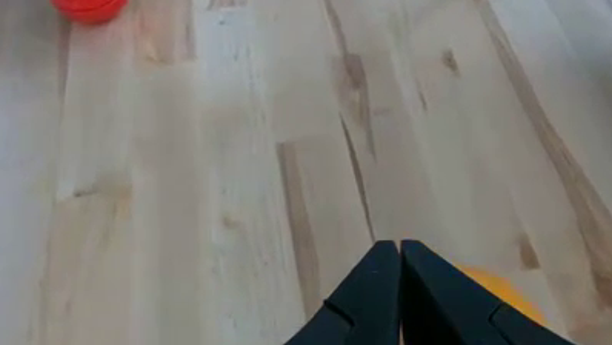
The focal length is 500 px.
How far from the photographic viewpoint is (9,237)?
297 millimetres

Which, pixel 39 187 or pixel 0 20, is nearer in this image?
pixel 39 187

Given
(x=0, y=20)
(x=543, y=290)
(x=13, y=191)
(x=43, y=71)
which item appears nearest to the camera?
(x=543, y=290)

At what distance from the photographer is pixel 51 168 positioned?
0.319 m

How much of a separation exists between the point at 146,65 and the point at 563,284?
29.7 cm

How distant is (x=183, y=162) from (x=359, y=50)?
0.464ft

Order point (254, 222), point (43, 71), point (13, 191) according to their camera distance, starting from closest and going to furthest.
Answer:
1. point (254, 222)
2. point (13, 191)
3. point (43, 71)

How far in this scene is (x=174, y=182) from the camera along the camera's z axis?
30.7 centimetres

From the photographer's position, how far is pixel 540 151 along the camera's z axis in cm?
29.9

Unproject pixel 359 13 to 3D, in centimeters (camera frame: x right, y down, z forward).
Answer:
(4.0, -11.7, 37.0)

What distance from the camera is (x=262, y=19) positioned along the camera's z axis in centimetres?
37.3

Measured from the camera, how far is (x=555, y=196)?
0.282 meters

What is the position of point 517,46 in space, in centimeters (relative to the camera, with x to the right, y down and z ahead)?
(15.0, -8.9, 34.4)

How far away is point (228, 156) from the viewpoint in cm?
31.4

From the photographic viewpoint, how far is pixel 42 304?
275 millimetres

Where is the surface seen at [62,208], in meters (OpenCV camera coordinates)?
(-0.139, 0.021, 0.304)

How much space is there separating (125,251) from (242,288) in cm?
6.9

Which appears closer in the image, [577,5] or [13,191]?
[13,191]

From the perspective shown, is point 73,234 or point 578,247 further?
point 73,234

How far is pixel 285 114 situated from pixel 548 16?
211 millimetres

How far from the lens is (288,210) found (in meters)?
0.292

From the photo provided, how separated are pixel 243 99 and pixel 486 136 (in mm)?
158

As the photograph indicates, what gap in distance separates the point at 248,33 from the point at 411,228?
7.33 inches
